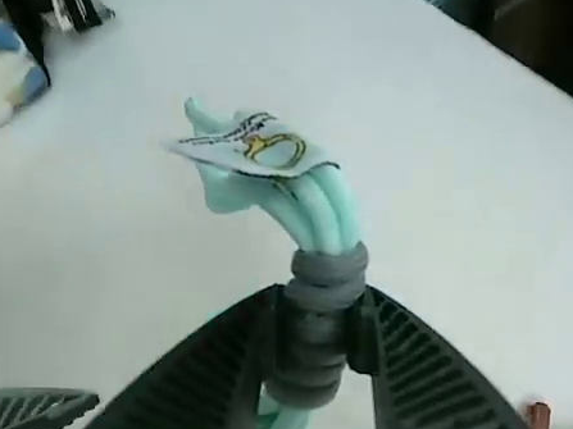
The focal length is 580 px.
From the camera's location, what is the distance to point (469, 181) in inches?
17.20

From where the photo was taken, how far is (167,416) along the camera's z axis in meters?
0.10

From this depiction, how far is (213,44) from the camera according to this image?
20.66 inches

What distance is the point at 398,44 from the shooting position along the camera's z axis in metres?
0.51

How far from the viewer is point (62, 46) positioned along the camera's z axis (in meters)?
0.54

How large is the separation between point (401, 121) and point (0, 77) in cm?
31.2

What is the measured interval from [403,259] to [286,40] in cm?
23.4

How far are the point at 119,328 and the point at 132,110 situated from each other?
18.8 cm

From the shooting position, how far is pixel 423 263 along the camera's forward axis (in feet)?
1.34

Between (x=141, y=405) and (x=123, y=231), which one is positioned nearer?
(x=141, y=405)

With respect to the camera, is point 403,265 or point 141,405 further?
point 403,265

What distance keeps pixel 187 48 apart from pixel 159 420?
472 mm

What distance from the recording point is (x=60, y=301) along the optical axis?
41.8 centimetres

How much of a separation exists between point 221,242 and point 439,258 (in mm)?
160

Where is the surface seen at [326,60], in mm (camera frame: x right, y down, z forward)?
(35, -135, 506)

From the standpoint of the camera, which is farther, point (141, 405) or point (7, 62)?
point (7, 62)

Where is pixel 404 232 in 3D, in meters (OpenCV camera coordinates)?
(0.087, 0.013, 0.422)

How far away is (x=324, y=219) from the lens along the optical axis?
0.417 feet

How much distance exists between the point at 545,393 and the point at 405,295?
109 mm

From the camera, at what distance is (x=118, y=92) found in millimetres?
506

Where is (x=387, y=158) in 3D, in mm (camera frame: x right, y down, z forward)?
(80, -45, 454)
